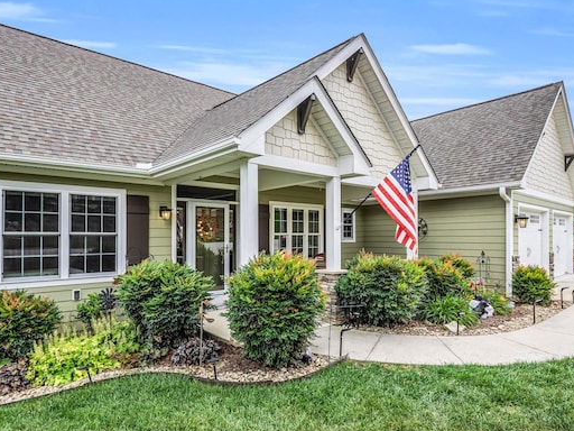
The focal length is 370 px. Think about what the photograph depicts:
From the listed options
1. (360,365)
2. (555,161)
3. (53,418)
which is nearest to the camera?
(53,418)

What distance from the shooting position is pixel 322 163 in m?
6.82

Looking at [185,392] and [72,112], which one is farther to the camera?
[72,112]

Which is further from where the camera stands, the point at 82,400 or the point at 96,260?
the point at 96,260

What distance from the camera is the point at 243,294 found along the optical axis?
14.9 feet

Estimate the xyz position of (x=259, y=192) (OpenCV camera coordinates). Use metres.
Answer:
(-0.69, -0.56, 9.20)

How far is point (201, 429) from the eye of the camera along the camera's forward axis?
2.99 meters

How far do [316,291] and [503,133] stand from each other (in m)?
9.30

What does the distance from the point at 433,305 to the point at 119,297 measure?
5460mm

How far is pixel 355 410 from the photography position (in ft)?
10.9

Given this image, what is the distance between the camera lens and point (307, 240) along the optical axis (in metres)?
10.4

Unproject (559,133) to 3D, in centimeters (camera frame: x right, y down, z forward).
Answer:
(898, -269, 1264)

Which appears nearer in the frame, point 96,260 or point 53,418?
point 53,418

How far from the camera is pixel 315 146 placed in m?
6.76

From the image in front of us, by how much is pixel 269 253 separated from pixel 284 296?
4.94m

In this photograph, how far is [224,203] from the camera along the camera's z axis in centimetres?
868

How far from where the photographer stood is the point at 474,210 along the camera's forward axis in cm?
1012

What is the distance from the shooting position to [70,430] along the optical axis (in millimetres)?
3028

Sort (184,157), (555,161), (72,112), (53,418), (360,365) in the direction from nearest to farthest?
(53,418)
(360,365)
(184,157)
(72,112)
(555,161)

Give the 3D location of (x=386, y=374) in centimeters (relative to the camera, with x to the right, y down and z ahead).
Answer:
(115, 185, 423)

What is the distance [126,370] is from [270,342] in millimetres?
1962

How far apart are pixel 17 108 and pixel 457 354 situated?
8.26 metres

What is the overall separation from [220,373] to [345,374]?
1.52m
